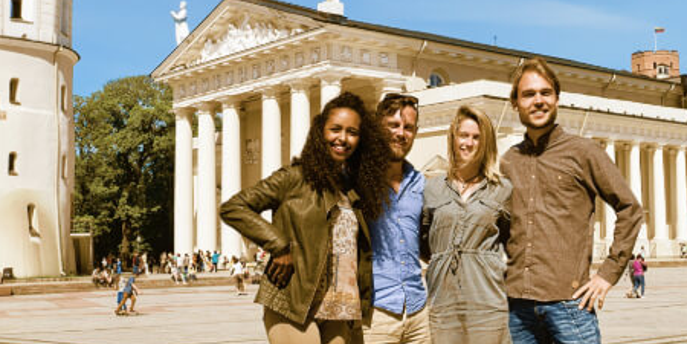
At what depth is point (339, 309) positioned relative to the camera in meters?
5.05

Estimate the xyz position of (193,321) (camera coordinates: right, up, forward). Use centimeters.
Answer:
(-299, -298, 2216)

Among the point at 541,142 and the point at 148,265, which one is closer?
the point at 541,142

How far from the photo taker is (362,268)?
16.8 ft

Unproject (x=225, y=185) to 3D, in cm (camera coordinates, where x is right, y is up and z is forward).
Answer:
(-641, -72, 5975)

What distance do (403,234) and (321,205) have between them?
1.52 ft

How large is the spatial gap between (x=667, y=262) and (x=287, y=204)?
57784 millimetres

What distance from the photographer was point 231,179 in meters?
60.1

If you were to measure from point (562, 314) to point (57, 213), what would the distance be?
40.8 m

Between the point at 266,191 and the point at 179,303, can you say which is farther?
the point at 179,303

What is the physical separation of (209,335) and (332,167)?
13.4 meters

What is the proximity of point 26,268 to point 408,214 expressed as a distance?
126 ft

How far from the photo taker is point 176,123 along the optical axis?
68.7 m

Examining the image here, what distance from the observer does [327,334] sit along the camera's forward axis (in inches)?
202

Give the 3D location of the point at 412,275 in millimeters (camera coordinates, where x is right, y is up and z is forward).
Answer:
(339, -502, 5262)

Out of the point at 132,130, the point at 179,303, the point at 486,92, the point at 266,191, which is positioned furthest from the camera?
the point at 132,130

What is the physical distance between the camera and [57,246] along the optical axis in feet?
143

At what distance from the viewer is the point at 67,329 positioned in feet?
67.5

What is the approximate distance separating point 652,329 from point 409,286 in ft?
40.4

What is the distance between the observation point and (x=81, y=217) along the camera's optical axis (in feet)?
221

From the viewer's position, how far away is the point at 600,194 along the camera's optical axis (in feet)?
16.5

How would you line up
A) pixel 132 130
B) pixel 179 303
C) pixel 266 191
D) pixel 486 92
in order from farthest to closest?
pixel 132 130 > pixel 486 92 > pixel 179 303 > pixel 266 191

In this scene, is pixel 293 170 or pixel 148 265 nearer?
pixel 293 170
